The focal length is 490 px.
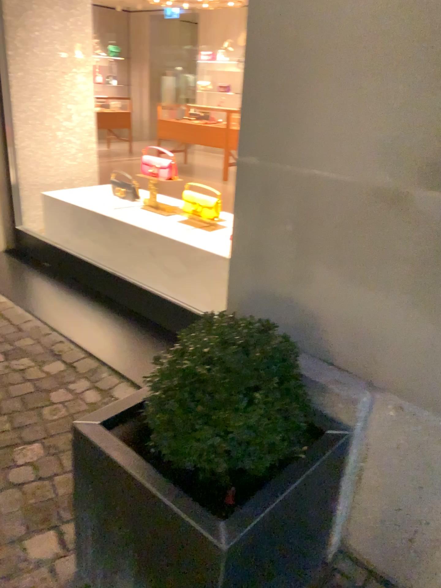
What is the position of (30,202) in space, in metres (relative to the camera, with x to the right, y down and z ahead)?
(-1.43, -0.65, 3.69)

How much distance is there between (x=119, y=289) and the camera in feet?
9.41

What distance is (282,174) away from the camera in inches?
52.5

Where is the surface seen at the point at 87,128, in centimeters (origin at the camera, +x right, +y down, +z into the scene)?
(-106, -128, 392)

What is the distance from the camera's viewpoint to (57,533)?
1473 mm

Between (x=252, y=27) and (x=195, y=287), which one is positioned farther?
(x=195, y=287)

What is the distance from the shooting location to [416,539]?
130cm

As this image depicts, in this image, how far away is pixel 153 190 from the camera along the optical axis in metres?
3.56

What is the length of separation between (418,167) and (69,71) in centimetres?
328

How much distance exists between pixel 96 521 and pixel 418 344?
0.90 metres

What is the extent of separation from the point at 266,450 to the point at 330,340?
39cm

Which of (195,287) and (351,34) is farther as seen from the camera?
(195,287)

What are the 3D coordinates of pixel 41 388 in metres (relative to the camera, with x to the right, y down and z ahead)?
(-0.79, 0.44, 2.15)

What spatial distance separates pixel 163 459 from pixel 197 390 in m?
0.19

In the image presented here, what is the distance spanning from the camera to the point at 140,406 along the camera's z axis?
1372 millimetres

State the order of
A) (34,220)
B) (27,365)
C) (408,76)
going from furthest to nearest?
(34,220), (27,365), (408,76)

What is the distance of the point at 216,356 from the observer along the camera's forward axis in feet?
3.60

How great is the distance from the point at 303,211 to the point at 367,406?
0.55 metres

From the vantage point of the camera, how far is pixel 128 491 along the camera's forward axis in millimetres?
1065

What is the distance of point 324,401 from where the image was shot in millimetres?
1298

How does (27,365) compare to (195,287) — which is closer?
(27,365)

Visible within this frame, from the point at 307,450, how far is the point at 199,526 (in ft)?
1.11

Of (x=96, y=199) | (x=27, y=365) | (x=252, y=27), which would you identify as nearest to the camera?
(x=252, y=27)
